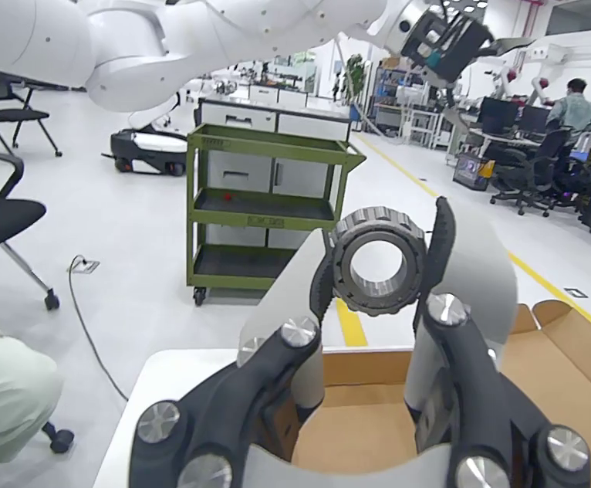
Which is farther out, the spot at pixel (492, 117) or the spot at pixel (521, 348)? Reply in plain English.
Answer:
The spot at pixel (492, 117) is further away.
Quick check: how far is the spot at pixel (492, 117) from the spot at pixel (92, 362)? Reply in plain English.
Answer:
It comes to 377 cm.
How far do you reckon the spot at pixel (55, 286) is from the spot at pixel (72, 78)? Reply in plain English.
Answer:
Just about 161 cm.
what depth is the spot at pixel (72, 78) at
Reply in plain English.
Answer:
Roughly 43 cm.
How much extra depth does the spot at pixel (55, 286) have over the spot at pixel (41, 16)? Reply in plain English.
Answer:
The gap is 142 cm.
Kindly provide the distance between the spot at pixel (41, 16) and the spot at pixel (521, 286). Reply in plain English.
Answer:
roughly 234 cm
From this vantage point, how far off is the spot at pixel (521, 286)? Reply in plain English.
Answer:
About 202 cm from the camera.
